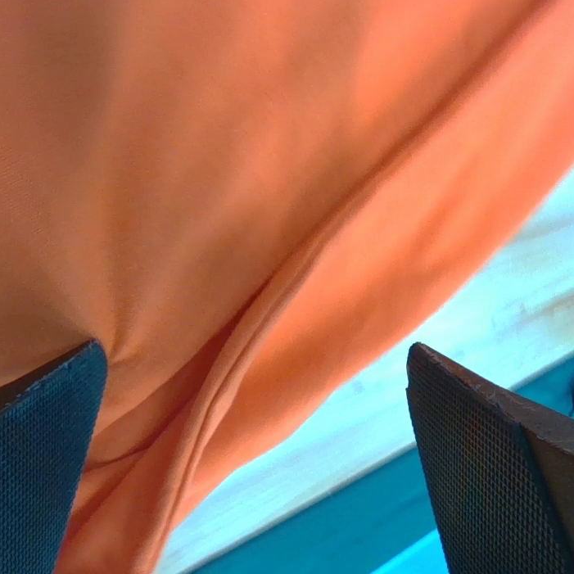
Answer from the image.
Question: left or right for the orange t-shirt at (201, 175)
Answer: left

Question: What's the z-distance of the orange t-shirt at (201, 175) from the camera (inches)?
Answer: 5.6

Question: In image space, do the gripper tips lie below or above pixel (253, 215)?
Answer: below

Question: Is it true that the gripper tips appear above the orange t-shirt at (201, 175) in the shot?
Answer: no

